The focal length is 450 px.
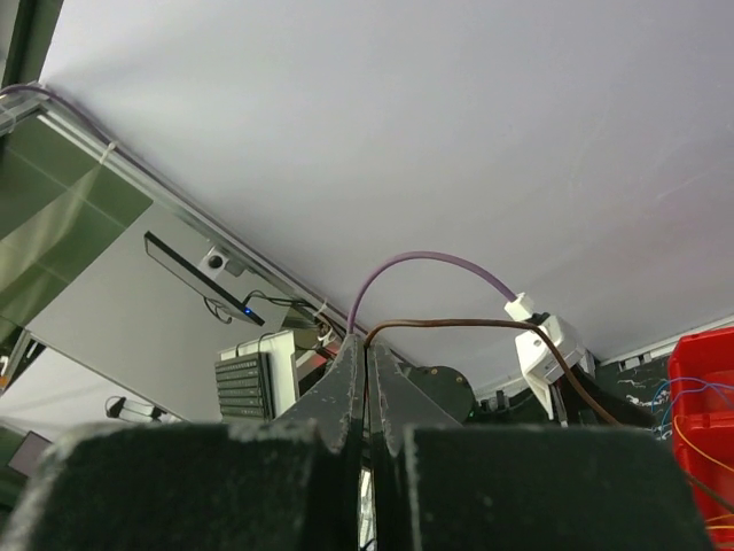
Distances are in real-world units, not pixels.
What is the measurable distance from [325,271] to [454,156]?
317mm

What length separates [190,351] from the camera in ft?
7.338

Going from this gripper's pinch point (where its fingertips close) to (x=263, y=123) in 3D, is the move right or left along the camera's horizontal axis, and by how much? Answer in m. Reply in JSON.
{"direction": "left", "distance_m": 0.150}

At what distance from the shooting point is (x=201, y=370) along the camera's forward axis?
2235mm

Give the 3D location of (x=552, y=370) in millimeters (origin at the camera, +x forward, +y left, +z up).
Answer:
(364, -147, -73)

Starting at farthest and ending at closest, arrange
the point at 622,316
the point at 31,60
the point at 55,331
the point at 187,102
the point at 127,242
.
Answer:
the point at 127,242 > the point at 55,331 > the point at 31,60 > the point at 622,316 > the point at 187,102

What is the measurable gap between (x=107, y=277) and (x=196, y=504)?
2.455 meters

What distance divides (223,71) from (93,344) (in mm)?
1857

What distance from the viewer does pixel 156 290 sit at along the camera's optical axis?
88.26 inches

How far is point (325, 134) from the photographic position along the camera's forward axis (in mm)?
623

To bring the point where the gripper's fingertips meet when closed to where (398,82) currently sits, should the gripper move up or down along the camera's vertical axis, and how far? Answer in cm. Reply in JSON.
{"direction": "up", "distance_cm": 26.4}

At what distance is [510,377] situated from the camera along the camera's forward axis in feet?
2.911

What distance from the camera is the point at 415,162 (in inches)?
24.56

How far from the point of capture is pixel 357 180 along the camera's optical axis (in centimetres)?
66.2

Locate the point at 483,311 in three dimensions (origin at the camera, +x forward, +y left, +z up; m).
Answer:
(0.790, -0.197, -0.055)

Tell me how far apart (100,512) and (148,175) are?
0.784m

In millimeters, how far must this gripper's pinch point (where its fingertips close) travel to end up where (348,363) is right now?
38

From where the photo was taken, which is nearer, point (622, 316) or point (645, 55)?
point (645, 55)

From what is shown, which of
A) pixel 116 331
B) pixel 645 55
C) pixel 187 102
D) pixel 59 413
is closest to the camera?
pixel 645 55

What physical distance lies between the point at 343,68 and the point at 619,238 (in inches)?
17.50

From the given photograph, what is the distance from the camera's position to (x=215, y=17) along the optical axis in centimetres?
54.4

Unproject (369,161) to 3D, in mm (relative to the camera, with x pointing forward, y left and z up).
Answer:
(637, 2, 169)

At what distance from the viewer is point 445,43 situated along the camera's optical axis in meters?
0.512

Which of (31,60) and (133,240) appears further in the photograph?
(133,240)

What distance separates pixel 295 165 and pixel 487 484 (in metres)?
0.670

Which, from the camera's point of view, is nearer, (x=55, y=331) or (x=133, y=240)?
(x=55, y=331)

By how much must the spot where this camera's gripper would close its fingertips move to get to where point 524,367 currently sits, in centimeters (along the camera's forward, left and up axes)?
(21.2, -12.5, -5.1)
